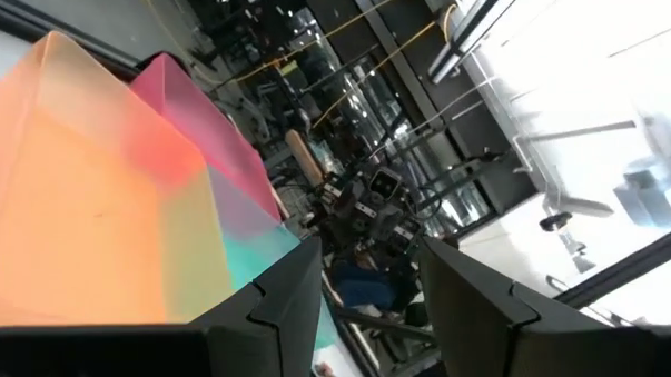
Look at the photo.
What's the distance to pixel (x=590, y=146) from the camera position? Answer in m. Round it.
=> Its depth is about 3.39 meters.
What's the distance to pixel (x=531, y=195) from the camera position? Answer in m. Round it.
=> Its depth is about 4.74 meters.
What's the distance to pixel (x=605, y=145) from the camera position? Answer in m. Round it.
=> Its depth is about 3.21 meters.
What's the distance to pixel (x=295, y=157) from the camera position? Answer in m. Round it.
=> Its depth is about 2.07 meters.
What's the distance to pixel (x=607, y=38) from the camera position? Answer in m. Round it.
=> Its depth is about 2.63 meters.
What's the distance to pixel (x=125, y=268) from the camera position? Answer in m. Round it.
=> Its depth is about 0.30 meters.
